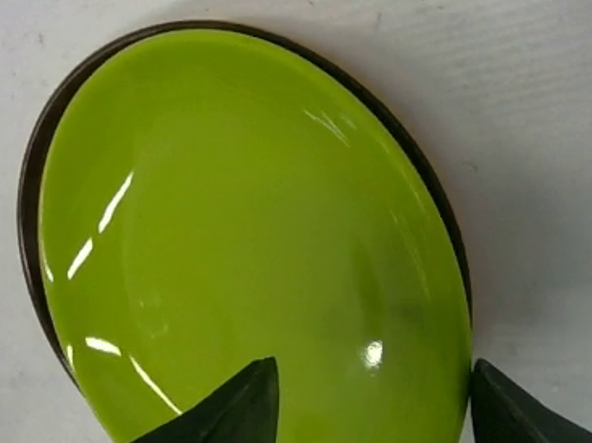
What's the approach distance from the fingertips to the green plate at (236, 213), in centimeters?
5.0 centimeters.

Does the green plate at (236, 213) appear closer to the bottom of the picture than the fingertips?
No.

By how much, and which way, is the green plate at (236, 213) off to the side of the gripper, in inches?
Left by 1.5 inches.

